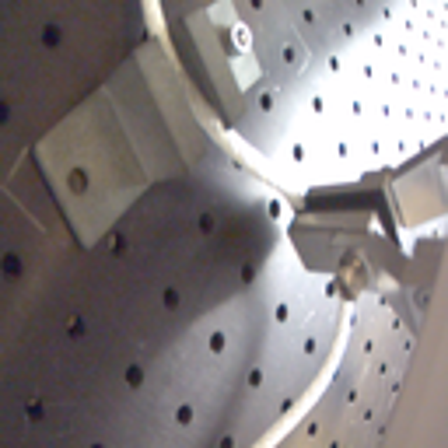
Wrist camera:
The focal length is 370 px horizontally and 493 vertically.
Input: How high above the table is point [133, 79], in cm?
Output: 2.3 cm
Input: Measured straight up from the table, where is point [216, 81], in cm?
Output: 2.8 cm
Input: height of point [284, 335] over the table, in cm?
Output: 0.0 cm
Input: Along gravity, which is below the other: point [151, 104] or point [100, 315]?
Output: Point [100, 315]
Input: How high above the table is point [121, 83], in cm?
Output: 1.6 cm
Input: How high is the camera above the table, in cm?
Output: 11.5 cm
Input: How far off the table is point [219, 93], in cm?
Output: 2.8 cm
